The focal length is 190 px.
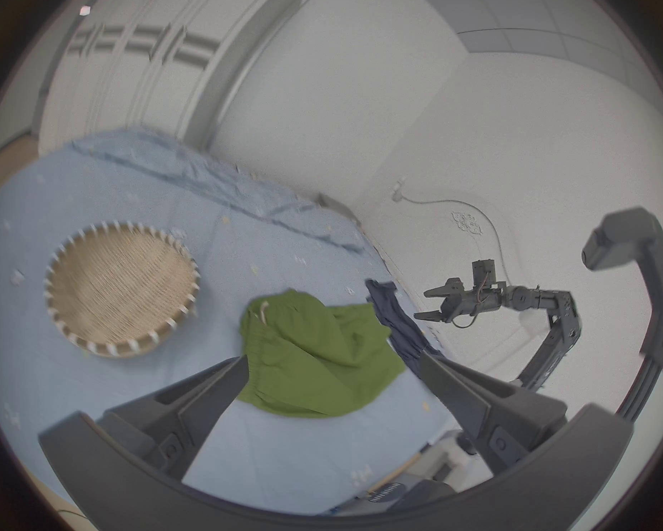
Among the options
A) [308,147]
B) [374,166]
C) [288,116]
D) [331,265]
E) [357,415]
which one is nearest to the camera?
[357,415]

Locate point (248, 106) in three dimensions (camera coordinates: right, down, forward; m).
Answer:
(-0.677, -1.285, 1.144)

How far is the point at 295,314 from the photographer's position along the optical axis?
41.9cm

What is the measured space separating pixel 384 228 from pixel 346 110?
3.755 ft

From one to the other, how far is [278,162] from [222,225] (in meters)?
1.271

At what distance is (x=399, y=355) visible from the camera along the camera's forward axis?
22.63 inches

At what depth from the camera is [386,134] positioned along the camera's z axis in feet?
5.221

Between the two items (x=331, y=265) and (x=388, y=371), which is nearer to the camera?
(x=388, y=371)

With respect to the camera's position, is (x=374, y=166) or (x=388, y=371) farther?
(x=374, y=166)

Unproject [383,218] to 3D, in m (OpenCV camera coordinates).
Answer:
(0.426, -0.390, 1.467)

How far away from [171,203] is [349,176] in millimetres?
1686

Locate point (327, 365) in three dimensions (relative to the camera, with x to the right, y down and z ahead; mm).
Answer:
(-10, 224, 386)

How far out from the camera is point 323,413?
0.286 metres

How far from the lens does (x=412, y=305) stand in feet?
3.296

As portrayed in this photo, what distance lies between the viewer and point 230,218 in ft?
1.981

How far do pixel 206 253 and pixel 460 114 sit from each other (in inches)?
74.57

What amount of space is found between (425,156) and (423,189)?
36.0cm

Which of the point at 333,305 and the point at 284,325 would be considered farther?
the point at 333,305

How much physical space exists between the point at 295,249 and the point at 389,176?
4.529ft

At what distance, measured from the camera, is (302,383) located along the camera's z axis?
0.292 meters

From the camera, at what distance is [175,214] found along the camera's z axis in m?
0.447

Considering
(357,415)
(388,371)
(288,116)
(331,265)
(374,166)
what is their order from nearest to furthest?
(357,415) → (388,371) → (331,265) → (288,116) → (374,166)

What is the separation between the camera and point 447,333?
85.0 cm
